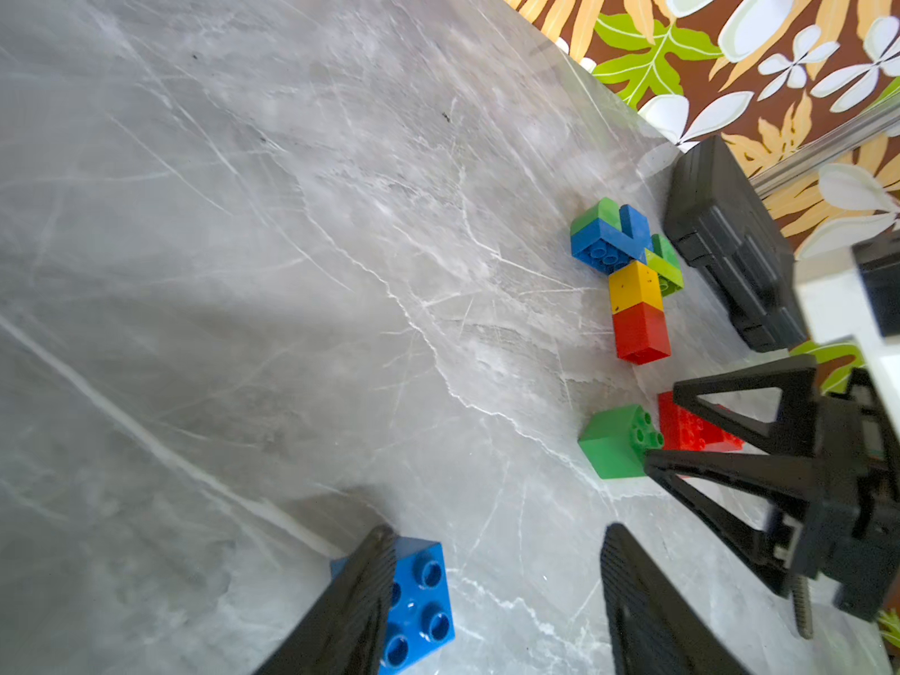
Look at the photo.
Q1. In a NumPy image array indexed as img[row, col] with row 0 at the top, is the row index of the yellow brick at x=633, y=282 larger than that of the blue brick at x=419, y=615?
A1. no

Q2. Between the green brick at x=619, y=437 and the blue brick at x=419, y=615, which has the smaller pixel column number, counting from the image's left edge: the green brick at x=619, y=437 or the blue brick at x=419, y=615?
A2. the blue brick

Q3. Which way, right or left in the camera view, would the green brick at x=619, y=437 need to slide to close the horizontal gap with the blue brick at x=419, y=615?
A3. left

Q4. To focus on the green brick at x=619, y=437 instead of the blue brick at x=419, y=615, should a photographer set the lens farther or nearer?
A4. farther

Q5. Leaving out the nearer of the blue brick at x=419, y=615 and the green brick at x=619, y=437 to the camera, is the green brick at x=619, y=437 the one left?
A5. yes

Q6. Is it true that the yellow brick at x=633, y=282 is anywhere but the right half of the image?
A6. no

